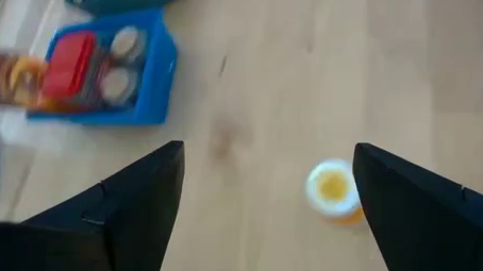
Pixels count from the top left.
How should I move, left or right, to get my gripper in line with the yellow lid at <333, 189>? Right
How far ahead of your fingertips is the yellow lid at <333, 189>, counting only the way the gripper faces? 4.7 cm
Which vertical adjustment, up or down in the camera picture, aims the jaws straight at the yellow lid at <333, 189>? Down
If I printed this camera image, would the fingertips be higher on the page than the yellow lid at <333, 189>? Yes
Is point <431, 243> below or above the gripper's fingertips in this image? Below
